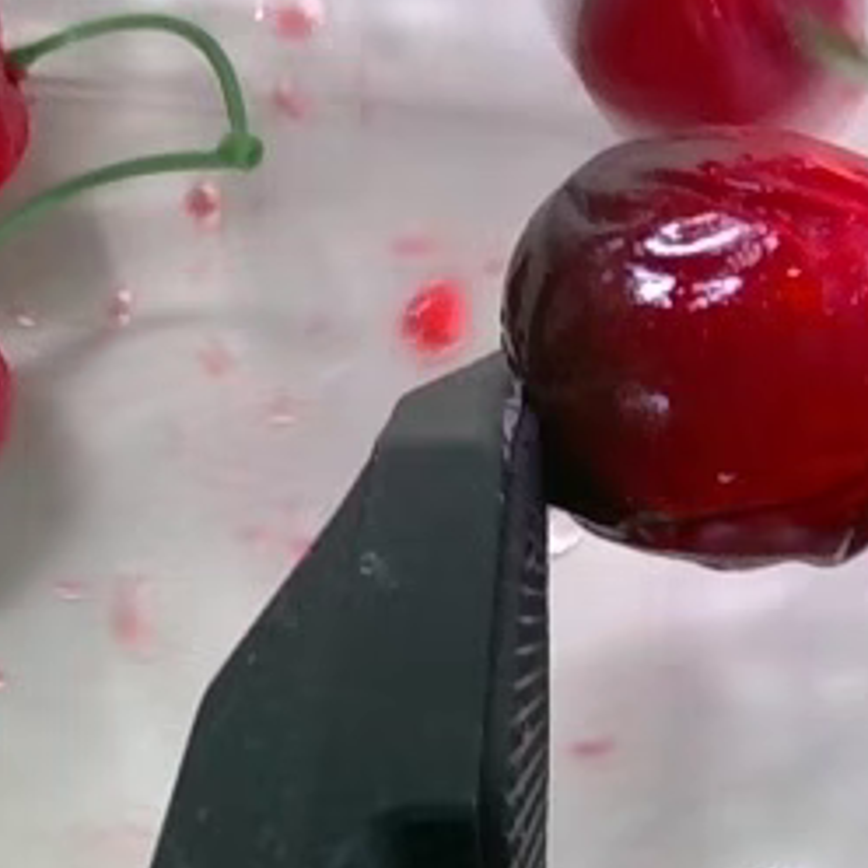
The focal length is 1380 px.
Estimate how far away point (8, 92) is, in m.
0.161
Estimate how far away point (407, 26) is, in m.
0.182
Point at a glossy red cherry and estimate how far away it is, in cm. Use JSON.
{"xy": [719, 292], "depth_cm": 8.4}
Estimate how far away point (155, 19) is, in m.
0.174
